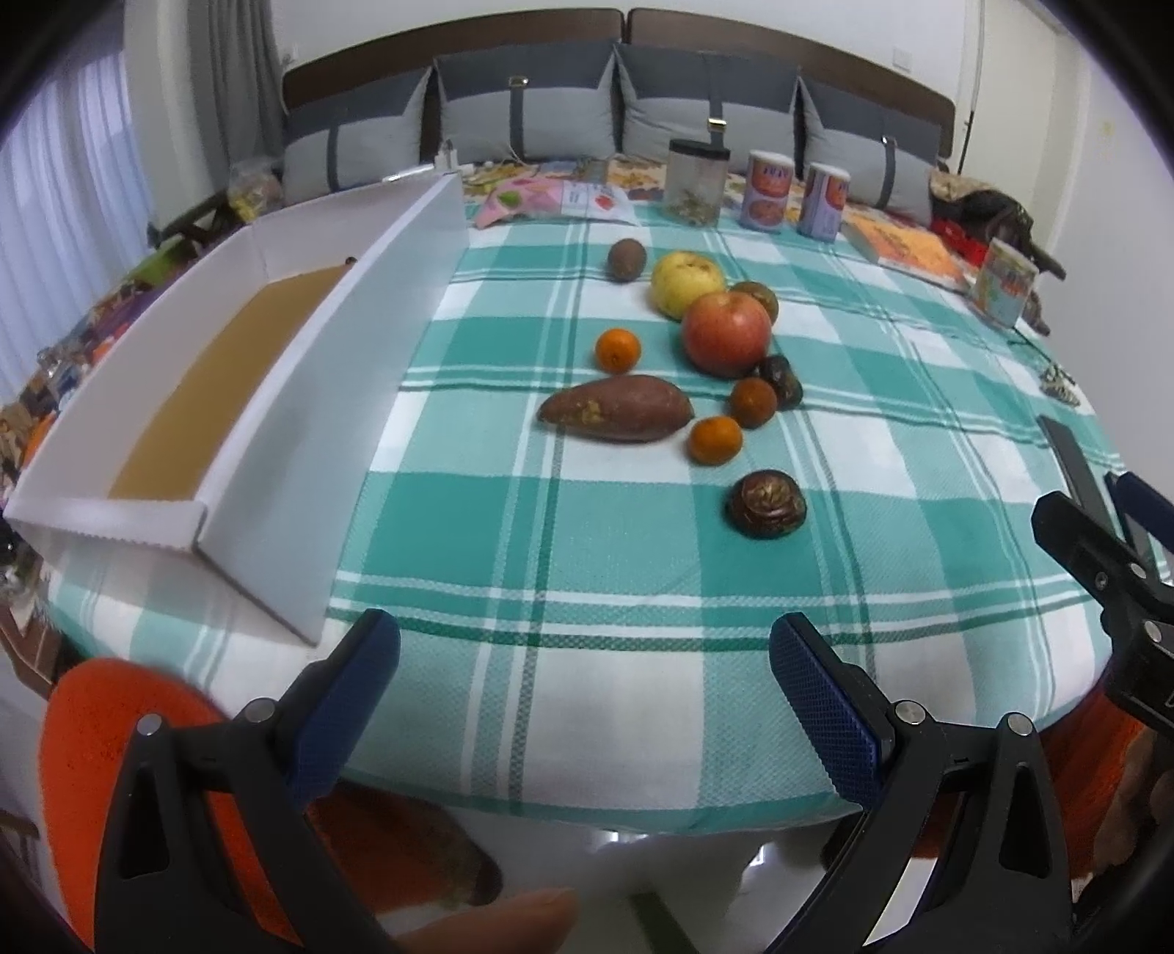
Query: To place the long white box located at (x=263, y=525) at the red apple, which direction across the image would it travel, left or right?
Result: right
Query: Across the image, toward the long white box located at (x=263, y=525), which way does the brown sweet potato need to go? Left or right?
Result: left
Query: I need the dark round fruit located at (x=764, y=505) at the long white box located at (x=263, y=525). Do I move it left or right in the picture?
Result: left
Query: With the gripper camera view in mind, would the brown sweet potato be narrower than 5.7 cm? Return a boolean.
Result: true
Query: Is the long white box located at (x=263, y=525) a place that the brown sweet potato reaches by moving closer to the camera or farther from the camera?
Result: closer
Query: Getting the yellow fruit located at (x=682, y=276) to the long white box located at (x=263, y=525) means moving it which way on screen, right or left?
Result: left
